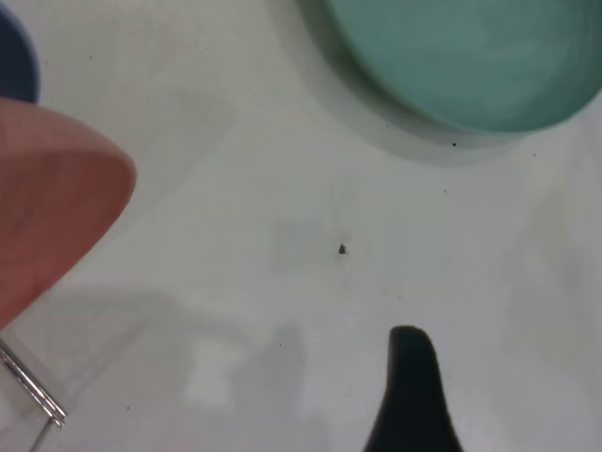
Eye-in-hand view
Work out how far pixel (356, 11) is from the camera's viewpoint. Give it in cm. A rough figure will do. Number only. 33
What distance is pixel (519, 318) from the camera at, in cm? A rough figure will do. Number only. 34
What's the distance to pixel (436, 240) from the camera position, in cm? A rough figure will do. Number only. 33
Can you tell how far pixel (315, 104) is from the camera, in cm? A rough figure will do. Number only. 32
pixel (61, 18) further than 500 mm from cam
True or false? False.
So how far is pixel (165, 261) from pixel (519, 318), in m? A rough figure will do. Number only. 0.20
